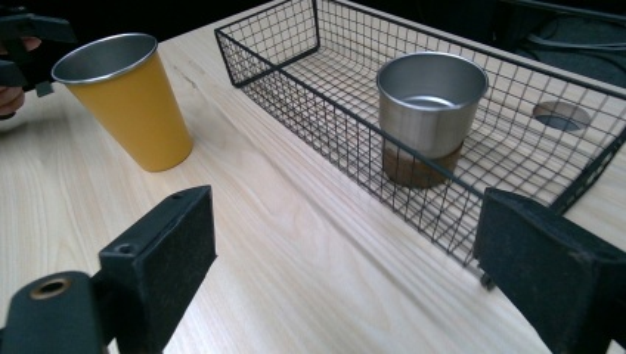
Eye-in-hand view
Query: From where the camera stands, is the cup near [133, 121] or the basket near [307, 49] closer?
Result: cup
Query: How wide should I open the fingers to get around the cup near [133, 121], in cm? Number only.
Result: 7.5
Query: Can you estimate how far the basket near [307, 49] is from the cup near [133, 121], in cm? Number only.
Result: 28.2
